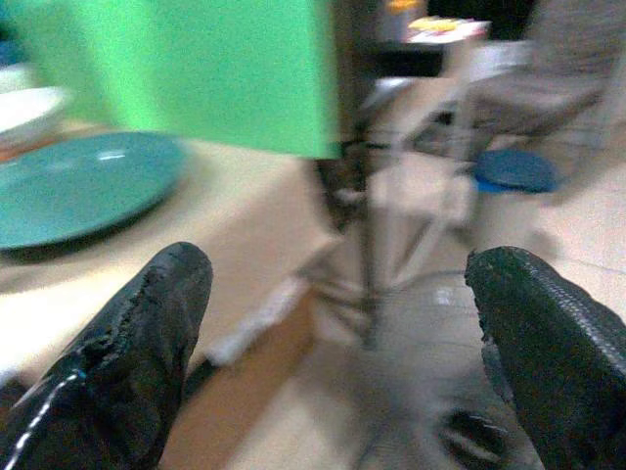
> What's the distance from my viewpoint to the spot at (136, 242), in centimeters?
35.0cm.
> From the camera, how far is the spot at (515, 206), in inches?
41.5in.
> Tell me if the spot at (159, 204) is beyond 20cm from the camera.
Yes.
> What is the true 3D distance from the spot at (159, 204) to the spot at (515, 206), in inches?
37.5in.
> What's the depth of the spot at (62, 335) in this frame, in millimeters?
269mm.
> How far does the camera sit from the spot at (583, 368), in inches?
2.4in.
